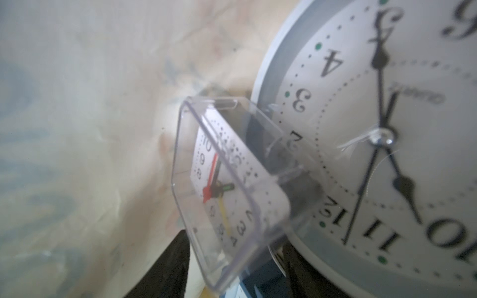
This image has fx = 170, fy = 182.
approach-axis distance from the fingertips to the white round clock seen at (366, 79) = 1.7 centimeters
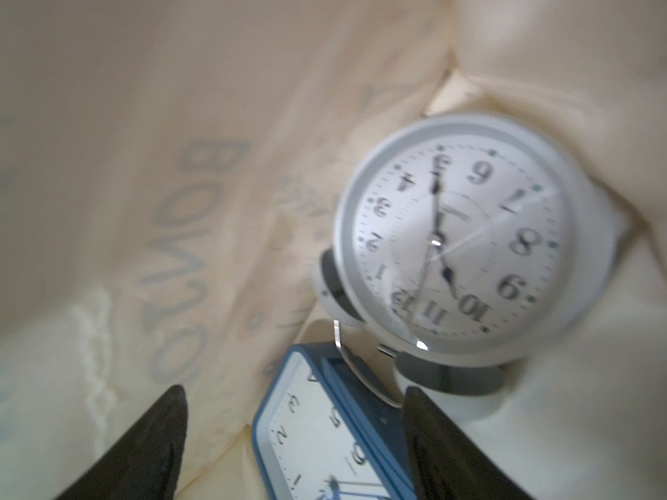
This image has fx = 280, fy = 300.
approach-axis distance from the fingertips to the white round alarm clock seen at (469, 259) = 4.8 centimeters
